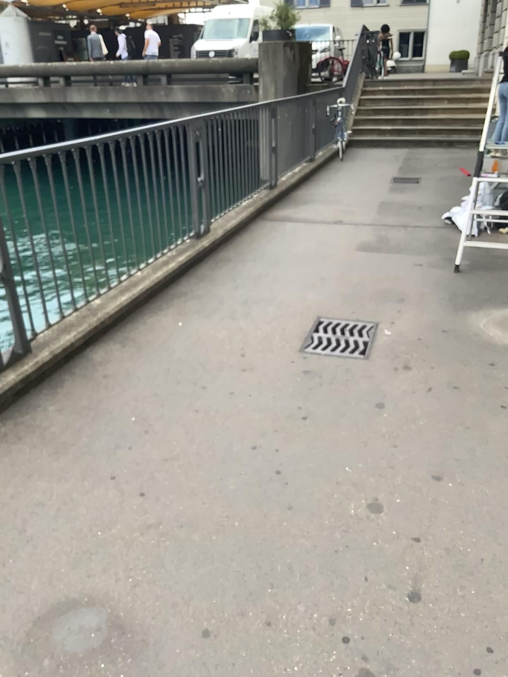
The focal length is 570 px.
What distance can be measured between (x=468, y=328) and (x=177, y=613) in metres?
2.63

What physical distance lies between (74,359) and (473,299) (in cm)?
276

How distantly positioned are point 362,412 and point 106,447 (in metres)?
1.21

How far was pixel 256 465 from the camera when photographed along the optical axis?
7.87 ft

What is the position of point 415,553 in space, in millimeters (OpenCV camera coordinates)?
(552, 753, 1931)

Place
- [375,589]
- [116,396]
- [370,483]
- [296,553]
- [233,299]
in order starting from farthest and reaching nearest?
[233,299] > [116,396] > [370,483] > [296,553] > [375,589]

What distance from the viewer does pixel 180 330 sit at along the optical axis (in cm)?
370

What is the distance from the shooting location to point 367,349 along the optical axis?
11.2 ft

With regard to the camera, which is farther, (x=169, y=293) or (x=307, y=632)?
(x=169, y=293)

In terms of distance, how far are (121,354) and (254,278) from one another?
5.09 ft

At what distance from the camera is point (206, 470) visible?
7.79 ft

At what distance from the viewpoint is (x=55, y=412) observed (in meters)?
2.80

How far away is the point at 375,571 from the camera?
1.87 metres

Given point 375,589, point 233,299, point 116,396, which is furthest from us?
point 233,299

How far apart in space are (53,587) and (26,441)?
90 cm

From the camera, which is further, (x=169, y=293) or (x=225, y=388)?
(x=169, y=293)

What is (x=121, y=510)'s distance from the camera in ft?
7.06

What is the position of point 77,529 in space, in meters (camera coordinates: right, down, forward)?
(-0.64, 0.72, 2.06)

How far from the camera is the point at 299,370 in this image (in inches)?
125

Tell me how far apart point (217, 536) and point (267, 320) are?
200 cm

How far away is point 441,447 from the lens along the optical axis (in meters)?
2.46

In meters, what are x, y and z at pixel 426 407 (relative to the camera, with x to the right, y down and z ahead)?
(0.84, 0.37, 2.77)

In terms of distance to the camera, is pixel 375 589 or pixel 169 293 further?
pixel 169 293
